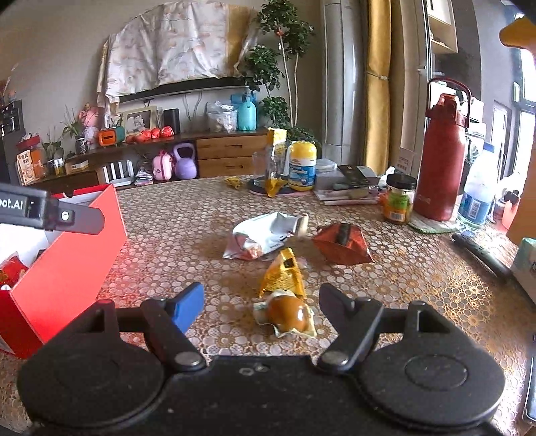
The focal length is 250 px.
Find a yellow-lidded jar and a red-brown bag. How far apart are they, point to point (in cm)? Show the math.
Yellow-lidded jar: pixel (302, 166), depth ≈ 53.5 cm
Red-brown bag: pixel (342, 245), depth ≈ 29.8 cm
Difference across the image ≈ 15.7 cm
Depth difference = 53.5 - 29.8 = 23.7 cm
Distance = √(difference across the image² + depth difference²) = √(15.7² + 23.7²) = 28.4 cm
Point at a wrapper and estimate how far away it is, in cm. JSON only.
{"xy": [286, 314], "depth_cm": 22.5}
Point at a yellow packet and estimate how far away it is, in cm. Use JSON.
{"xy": [283, 275], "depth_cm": 26.9}
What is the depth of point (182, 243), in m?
0.388
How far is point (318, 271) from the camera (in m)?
0.322
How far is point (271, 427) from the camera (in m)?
0.038
